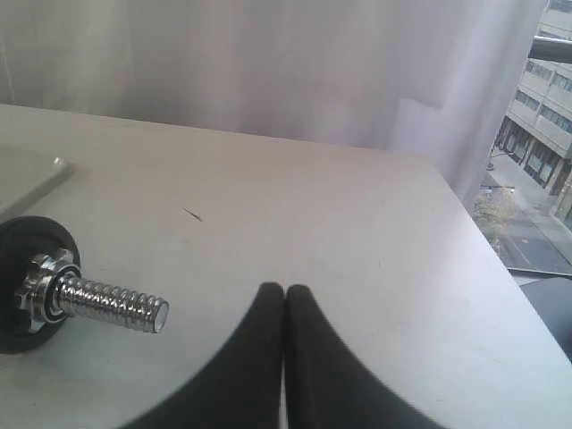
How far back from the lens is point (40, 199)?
about 49 centimetres

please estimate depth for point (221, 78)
about 73 centimetres

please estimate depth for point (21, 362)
about 31 centimetres

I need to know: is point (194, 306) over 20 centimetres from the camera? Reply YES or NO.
YES

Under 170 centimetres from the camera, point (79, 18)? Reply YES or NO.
YES

